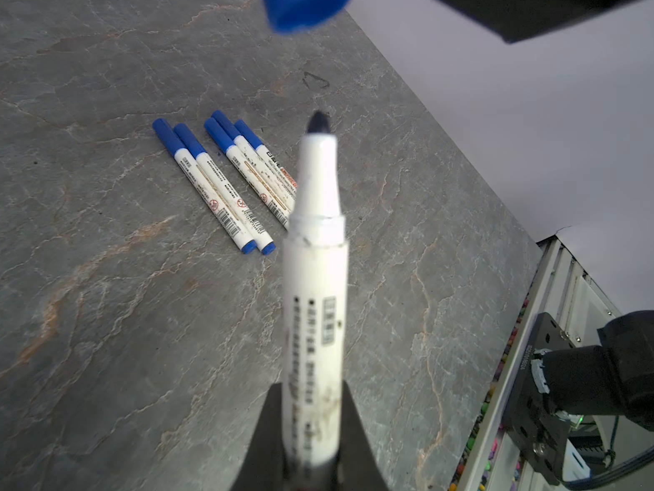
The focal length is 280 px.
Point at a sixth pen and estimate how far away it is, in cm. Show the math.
Location: (317, 263)
Opposite edges: (283, 302), (347, 302)
Span in the image = 347 - 283 = 64 px
Real span ~ 1.3 cm
Depth = focal length * real span / span in the image = 280 * 1.3 / 64 = 5.7 cm
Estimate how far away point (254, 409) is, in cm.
19.4
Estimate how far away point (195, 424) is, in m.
0.177
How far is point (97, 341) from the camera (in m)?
0.174
